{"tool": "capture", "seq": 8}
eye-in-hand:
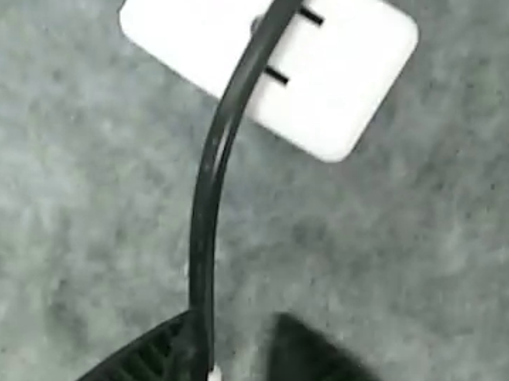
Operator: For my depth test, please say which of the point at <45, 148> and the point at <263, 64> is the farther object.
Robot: The point at <45, 148>
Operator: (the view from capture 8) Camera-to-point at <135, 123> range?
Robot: 14.1 cm
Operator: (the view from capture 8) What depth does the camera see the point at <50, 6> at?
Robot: 13.6 cm
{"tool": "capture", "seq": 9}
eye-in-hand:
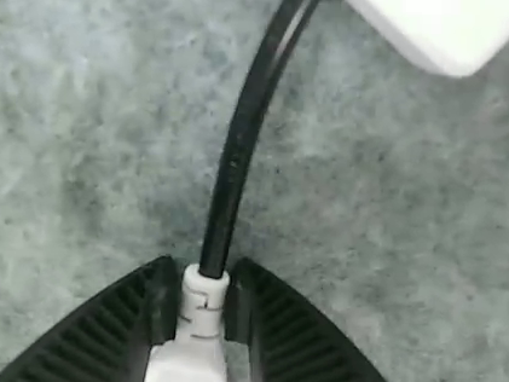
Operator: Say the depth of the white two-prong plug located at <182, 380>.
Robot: 12.2 cm
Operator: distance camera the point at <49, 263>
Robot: 11.6 cm
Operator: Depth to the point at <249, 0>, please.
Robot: 10.0 cm
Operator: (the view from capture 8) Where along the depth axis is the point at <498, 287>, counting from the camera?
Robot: 15.2 cm
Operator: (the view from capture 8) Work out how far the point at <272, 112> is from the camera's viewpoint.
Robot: 12.1 cm
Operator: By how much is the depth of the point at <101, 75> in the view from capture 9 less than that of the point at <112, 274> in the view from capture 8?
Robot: 4.4 cm
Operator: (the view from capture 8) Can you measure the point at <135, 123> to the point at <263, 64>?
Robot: 3.7 cm
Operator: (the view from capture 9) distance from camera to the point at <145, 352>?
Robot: 10.7 cm
